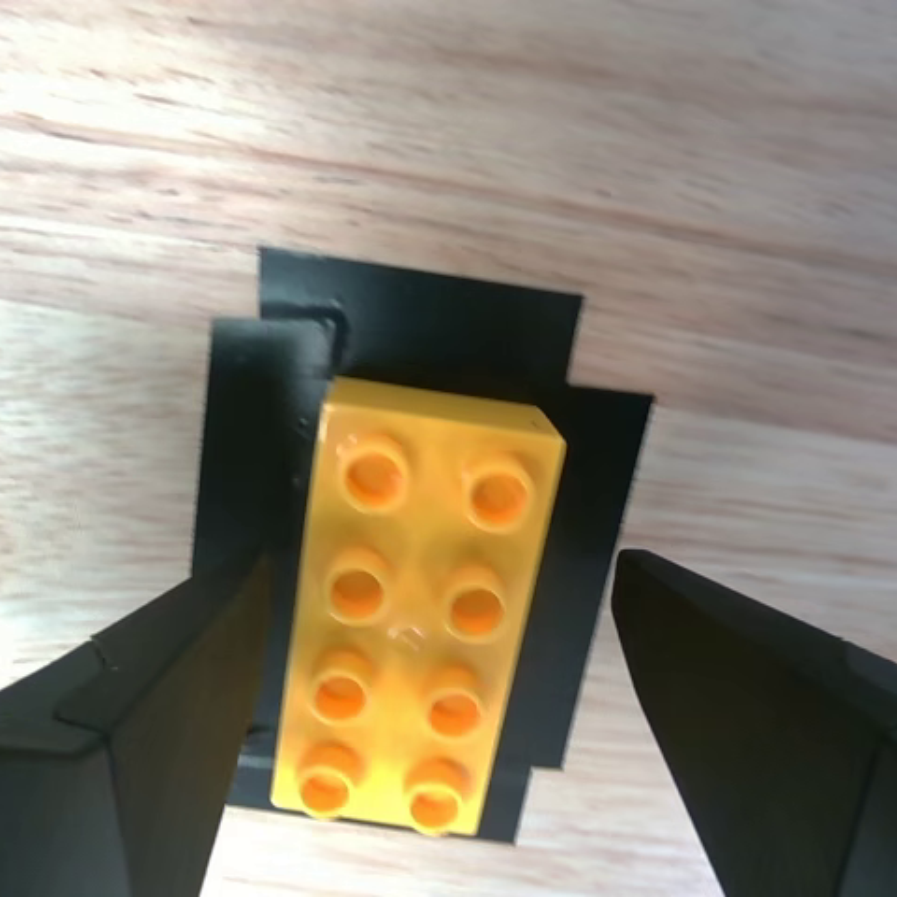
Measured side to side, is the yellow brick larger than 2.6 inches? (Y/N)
N
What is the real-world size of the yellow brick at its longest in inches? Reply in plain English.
Taking its longest dimension, the yellow brick measures about 2.6 inches.
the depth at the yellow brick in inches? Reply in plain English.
From the viewpoint of this photo, the yellow brick is 3.8 inches away.
